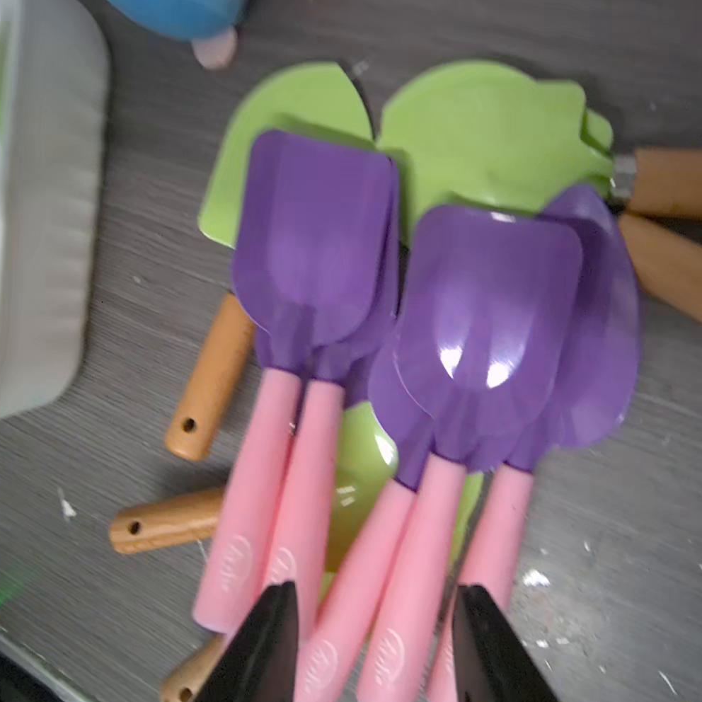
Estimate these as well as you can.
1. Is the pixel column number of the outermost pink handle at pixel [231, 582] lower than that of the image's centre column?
Yes.
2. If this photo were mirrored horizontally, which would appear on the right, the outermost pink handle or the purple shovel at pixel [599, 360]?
The outermost pink handle.
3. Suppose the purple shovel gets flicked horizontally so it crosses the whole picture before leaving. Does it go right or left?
Left.
